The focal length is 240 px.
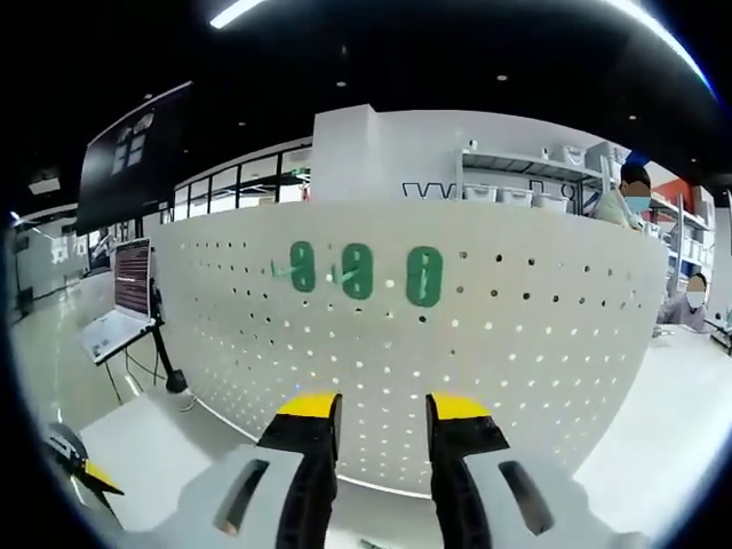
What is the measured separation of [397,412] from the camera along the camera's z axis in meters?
0.208

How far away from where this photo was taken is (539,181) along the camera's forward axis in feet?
6.938

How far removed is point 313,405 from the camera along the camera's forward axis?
83mm

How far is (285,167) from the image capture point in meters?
3.474

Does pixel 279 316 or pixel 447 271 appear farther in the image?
pixel 279 316

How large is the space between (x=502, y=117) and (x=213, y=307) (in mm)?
3087

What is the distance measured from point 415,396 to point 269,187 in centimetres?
430.2

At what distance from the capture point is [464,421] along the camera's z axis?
0.078 metres

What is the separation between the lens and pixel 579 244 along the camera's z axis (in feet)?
0.434

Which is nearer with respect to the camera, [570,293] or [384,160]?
[570,293]

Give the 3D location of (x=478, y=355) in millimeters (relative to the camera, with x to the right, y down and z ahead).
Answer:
(78, 58, 173)

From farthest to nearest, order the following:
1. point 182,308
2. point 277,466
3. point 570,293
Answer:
point 182,308, point 570,293, point 277,466

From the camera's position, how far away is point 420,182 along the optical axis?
97.51 inches

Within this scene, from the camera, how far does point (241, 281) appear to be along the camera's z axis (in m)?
0.229

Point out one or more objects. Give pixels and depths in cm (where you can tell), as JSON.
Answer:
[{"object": "laptop", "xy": [119, 302]}, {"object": "pegboard", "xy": [516, 333], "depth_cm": 16.1}]

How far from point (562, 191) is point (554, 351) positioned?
9.596ft

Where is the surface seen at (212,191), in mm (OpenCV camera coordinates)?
(-3652, -1957, 4083)

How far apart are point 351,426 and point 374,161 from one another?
106.86 inches
